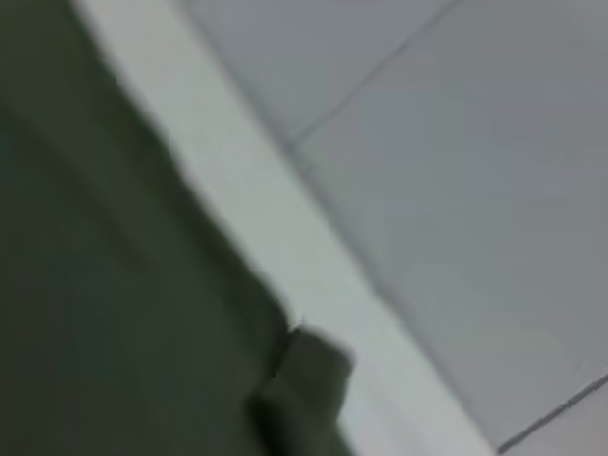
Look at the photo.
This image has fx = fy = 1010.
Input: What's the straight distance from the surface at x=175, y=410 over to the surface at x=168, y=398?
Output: 0.006 m
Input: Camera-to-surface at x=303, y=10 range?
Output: 1.100 m
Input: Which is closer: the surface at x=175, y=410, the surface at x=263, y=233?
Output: the surface at x=175, y=410
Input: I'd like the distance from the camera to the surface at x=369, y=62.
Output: 1.057 m
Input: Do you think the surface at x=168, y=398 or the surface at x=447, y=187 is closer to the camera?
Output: the surface at x=168, y=398
